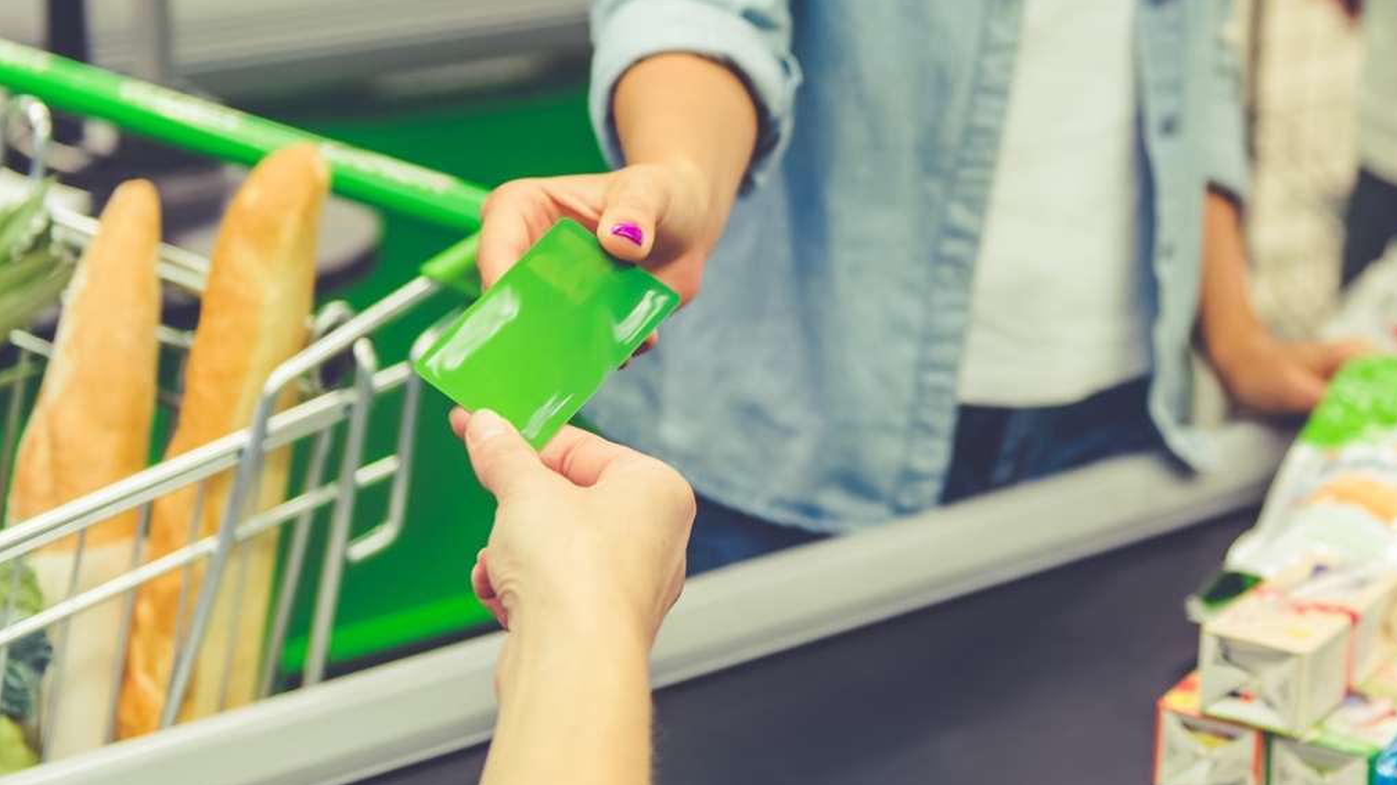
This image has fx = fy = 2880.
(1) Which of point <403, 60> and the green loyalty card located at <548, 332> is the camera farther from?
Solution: Point <403, 60>
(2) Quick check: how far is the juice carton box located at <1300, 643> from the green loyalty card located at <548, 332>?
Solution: About 34 cm
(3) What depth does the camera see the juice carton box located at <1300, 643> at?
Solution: About 119 cm
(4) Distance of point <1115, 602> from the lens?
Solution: About 140 cm
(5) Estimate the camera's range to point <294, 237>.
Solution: About 127 cm
